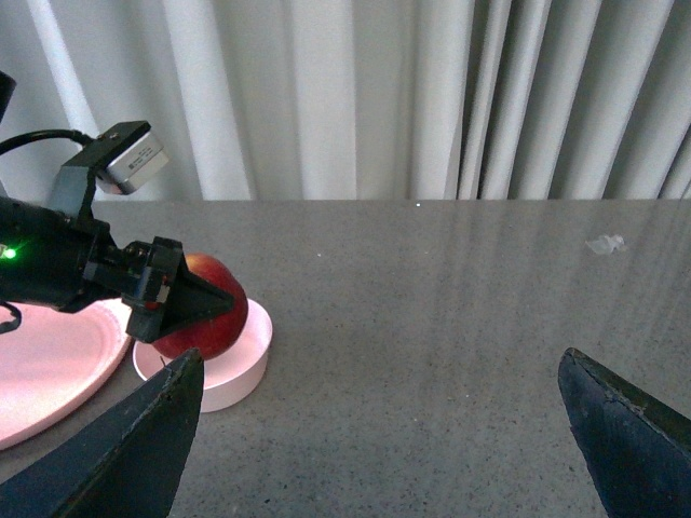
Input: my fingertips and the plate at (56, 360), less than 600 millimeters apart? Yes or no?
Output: Yes
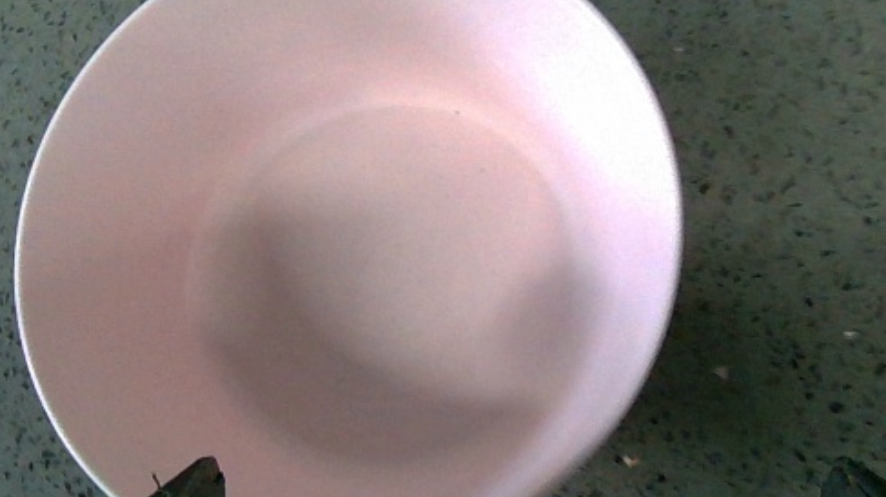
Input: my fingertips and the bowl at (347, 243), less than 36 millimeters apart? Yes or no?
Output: No
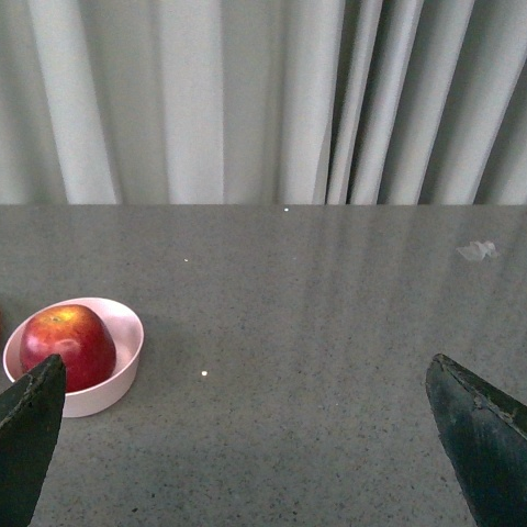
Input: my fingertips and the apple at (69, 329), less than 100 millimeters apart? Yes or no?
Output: No
